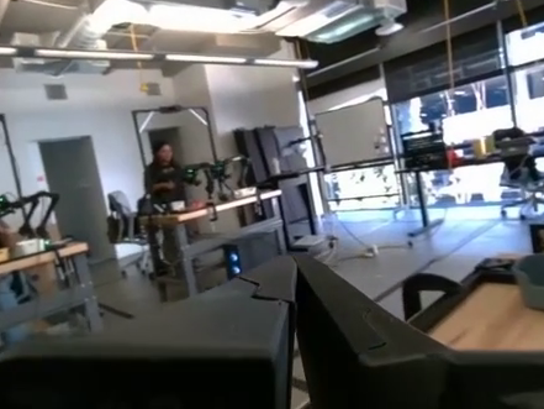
Prompt: What is the distance between the camera and pixel [470, 35]? Answer in centimeters.
Response: 438 cm

Prompt: Need depth of pixel [423, 142] from the camera. Answer in centimeters.
Response: 437 cm

Prompt: Is pixel [476, 151] farther from the camera than pixel [91, 187], or is it the other way around?
Response: Pixel [91, 187]

Prompt: Pixel [168, 14] — depth? Answer in centimeters.
Response: 401 cm

Prompt: What is the distance between the camera and pixel [215, 100]? Answer in centimeters.
Response: 498 cm

